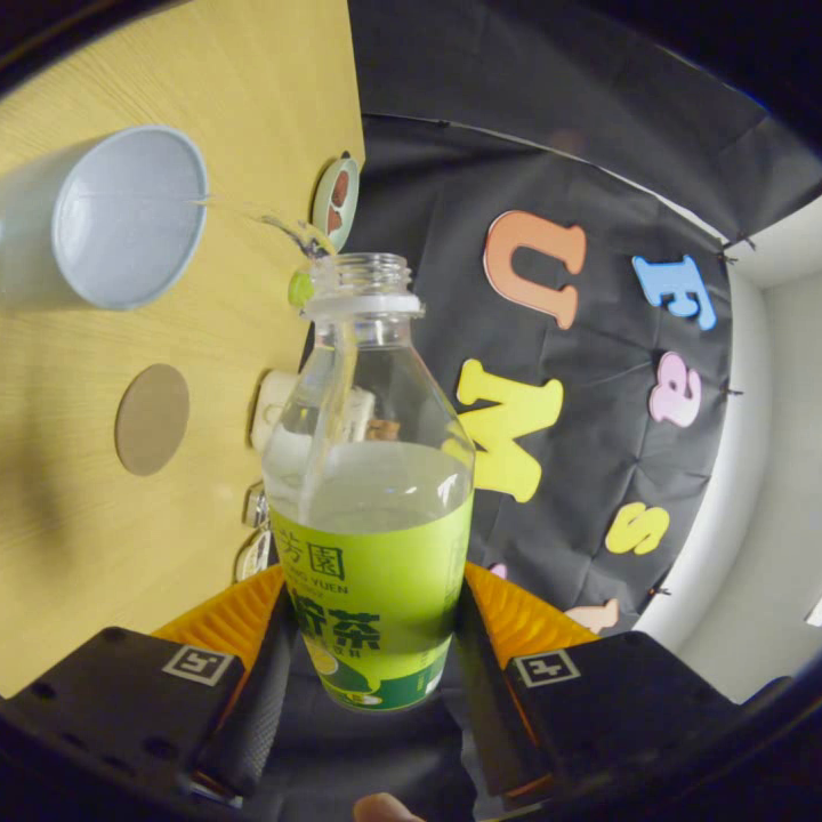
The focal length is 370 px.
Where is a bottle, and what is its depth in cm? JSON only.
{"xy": [368, 452], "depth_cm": 9.3}
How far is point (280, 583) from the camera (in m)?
0.120
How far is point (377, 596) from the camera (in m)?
0.092
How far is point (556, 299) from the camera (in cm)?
79.7
